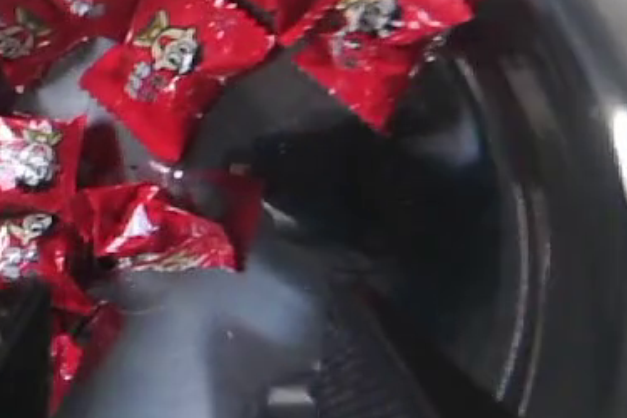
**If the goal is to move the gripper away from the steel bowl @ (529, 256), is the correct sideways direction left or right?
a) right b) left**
b

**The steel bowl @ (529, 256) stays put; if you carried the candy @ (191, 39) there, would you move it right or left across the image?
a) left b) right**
b

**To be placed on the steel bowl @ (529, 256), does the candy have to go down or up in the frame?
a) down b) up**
a

